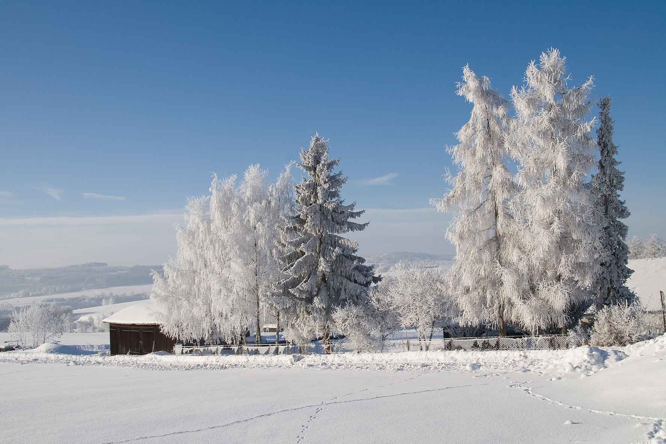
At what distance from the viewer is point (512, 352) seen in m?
16.3

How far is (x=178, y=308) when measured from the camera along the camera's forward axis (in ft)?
96.5

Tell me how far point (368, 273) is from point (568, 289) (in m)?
10.2

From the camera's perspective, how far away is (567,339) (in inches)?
713

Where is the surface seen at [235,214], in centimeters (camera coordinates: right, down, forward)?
(-618, -48, 2895)

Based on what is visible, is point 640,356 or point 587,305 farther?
point 587,305

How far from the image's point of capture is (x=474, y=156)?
68.3ft

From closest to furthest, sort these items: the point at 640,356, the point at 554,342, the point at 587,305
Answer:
the point at 640,356 → the point at 554,342 → the point at 587,305

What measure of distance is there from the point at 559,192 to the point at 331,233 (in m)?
11.7

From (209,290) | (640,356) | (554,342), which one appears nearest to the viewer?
(640,356)

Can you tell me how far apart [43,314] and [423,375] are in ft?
230

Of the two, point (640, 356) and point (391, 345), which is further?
point (391, 345)

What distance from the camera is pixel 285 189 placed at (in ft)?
97.8

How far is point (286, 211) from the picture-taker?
29.6m

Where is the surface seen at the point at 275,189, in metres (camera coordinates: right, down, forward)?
(-3.75, -2.10, 29.72)

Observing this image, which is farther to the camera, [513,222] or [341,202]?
[341,202]

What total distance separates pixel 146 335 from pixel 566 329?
27.6 metres

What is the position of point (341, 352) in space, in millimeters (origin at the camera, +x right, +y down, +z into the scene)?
(414, 6688, 23438)

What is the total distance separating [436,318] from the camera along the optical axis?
2531cm

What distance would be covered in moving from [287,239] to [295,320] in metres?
4.44

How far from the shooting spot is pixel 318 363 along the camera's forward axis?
64.9ft

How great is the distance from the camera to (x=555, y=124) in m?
19.2

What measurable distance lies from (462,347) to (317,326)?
7448 mm
